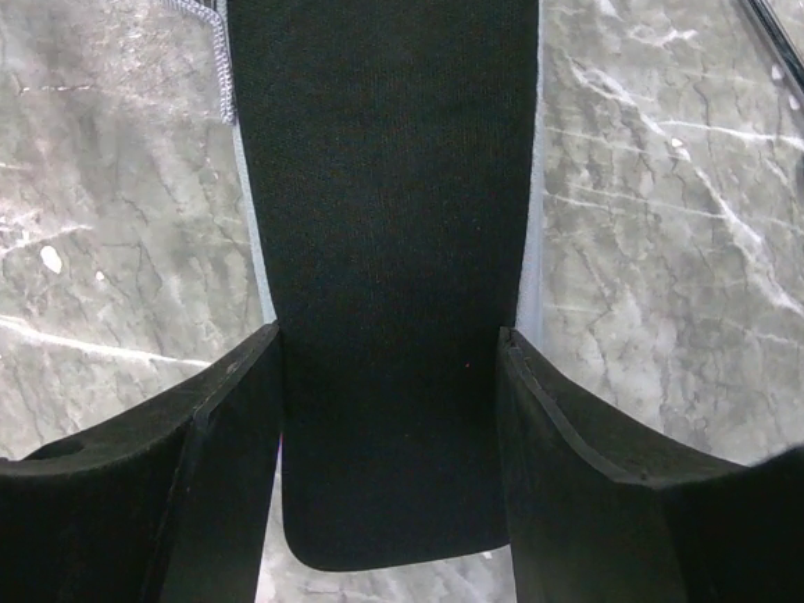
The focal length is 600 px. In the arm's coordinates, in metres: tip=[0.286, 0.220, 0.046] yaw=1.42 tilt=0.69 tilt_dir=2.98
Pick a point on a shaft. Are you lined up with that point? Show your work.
Shaft: pixel (760, 9)
Where the gripper would land if lowered vertically: (390, 342)
Offset right in the image: about 0.102 m
Offset up in the image: about 0.086 m
Image right, in the arm's axes = (cos(yaw), sin(yaw)) = (cos(1.42), sin(1.42)) = (0.150, 0.989)
Image up, in the arm's axes = (-sin(yaw), cos(yaw)) = (-0.989, 0.150)
Move = offset right * image right + offset up * image up = 0.102 * (0.150, 0.989) + 0.086 * (-0.989, 0.150) = (-0.070, 0.114) m
Goal = tip + move = (0.286, 0.220) + (-0.070, 0.114) = (0.216, 0.334) m
Length of the move = sqrt((-0.070)^2 + 0.114^2) = 0.134 m
Lined up (within 0.02 m)? 0.134 >= 0.02, so no
